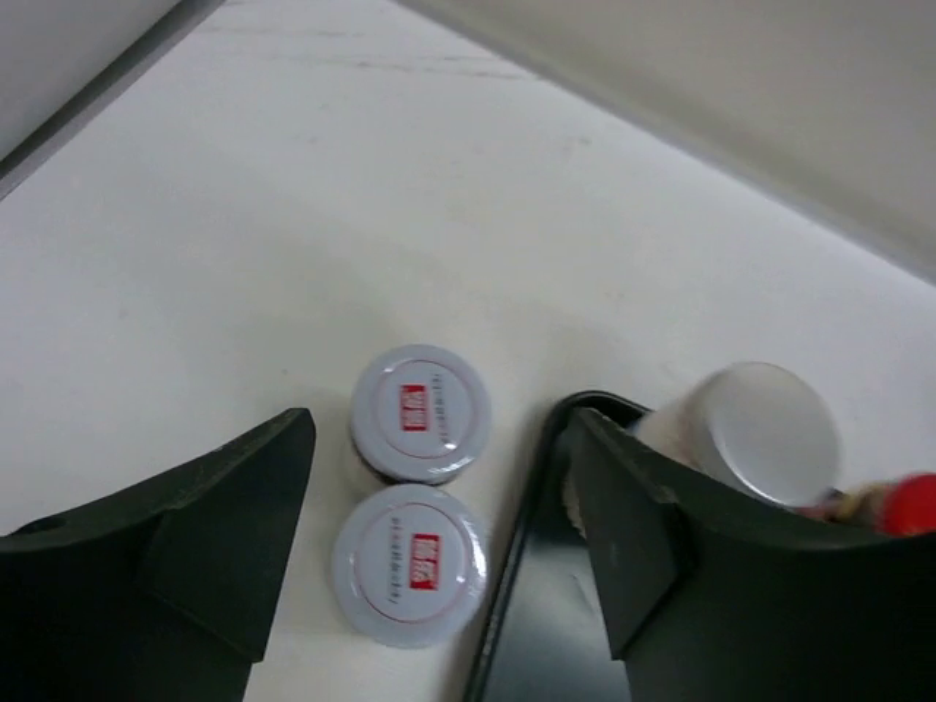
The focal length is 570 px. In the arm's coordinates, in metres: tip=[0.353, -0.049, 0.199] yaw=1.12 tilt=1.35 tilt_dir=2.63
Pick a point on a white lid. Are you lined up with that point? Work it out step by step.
White lid: at (411, 556)
Where the gripper would land if lowered straight down: (386, 497)
Offset right in the image: about 0.011 m
Offset up in the image: about -0.023 m
Image right, in the arm's axes = (cos(yaw), sin(yaw)) = (cos(1.12), sin(1.12)) = (0.436, 0.900)
Image up, in the arm's axes = (-sin(yaw), cos(yaw)) = (-0.900, 0.436)
Move = offset right * image right + offset up * image up = 0.011 * (0.436, 0.900) + (-0.023) * (-0.900, 0.436) = (0.025, 0.000) m
Target = tip + move = (0.353, -0.049) + (0.025, 0.000) = (0.378, -0.049) m
Length of the move = sqrt(0.025^2 + 0.000^2) = 0.025 m
Lined up (within 0.02 m)? 0.025 >= 0.02, so no
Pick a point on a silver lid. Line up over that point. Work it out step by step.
Silver lid: at (762, 430)
Where the gripper would land if lowered straight down: (386, 497)
Offset right in the image: about 0.134 m
Offset up in the image: about 0.019 m
Image right, in the arm's axes = (cos(yaw), sin(yaw)) = (cos(1.12), sin(1.12)) = (0.436, 0.900)
Image up, in the arm's axes = (-sin(yaw), cos(yaw)) = (-0.900, 0.436)
Move = offset right * image right + offset up * image up = 0.134 * (0.436, 0.900) + 0.019 * (-0.900, 0.436) = (0.041, 0.129) m
Target = tip + move = (0.353, -0.049) + (0.041, 0.129) = (0.394, 0.080) m
Length of the move = sqrt(0.041^2 + 0.129^2) = 0.135 m
Lined up to begin with (within 0.02 m)? 0.135 >= 0.02, so no
